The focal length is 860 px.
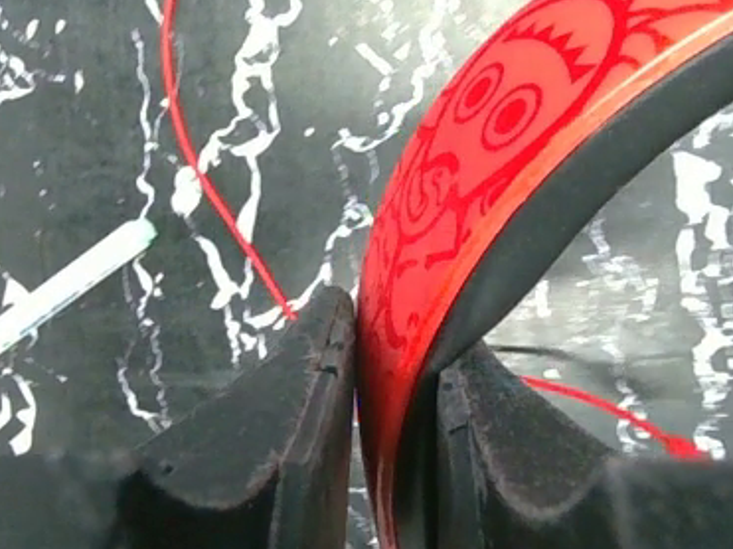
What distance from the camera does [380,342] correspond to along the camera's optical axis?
0.368ft

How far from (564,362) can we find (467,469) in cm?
31.9

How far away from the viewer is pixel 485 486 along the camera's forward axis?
0.070 m

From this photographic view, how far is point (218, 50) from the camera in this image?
35.6cm

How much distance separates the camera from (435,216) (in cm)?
10.6

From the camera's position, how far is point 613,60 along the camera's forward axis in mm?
95

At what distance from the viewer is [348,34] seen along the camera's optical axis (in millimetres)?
355

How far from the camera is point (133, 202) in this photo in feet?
1.208

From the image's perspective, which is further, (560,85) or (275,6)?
(275,6)

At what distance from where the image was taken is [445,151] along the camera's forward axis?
4.30 inches

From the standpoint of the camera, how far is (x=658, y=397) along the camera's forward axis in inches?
15.26

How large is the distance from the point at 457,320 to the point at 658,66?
0.124 feet

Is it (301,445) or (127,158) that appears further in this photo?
(127,158)

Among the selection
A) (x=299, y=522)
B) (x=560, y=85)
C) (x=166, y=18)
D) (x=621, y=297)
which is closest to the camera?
(x=299, y=522)

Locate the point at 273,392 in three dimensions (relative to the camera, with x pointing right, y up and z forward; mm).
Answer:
(-10, -13, 98)

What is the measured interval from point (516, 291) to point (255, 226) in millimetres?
273

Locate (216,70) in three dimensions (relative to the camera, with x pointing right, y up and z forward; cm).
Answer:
(-6.3, 8.6, 35.8)

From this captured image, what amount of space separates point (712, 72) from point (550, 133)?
19 mm

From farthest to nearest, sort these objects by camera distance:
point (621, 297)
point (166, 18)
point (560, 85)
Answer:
point (621, 297) → point (166, 18) → point (560, 85)

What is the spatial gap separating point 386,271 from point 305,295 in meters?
0.264

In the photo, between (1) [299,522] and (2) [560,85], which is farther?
(2) [560,85]

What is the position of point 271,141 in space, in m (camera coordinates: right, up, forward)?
(-0.040, 0.057, 0.364)
